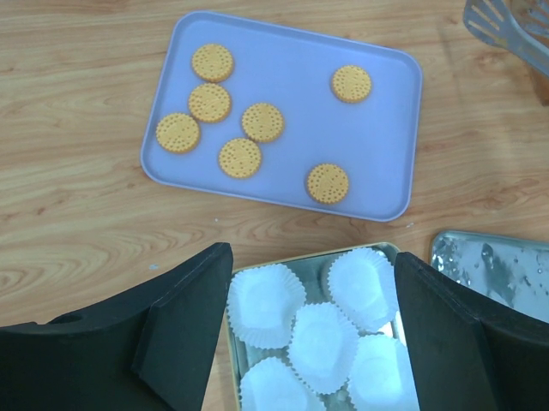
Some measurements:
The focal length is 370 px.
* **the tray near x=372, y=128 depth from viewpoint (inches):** 17.4
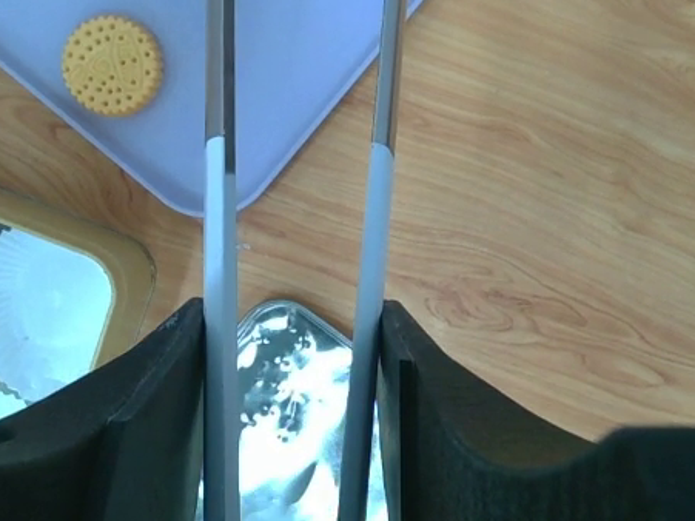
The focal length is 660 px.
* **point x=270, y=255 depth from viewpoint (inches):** 13.3
